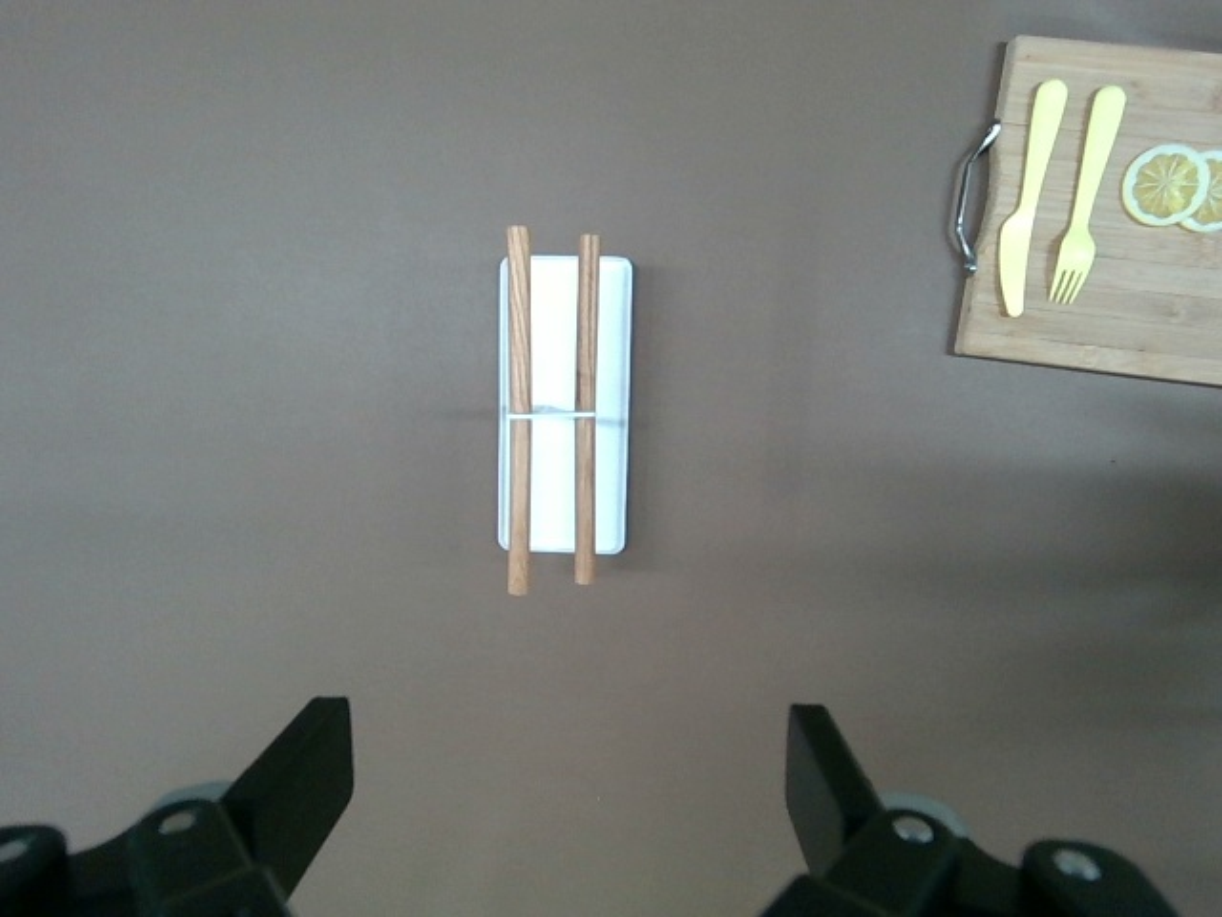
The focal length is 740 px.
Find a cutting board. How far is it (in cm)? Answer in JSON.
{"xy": [1142, 316], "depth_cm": 56.9}
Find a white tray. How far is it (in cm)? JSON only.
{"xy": [554, 272], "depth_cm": 58.7}
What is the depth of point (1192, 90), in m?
0.549
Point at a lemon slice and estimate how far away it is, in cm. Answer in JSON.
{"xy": [1165, 190], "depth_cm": 55.5}
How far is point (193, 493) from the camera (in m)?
0.630
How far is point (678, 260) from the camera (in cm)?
59.2
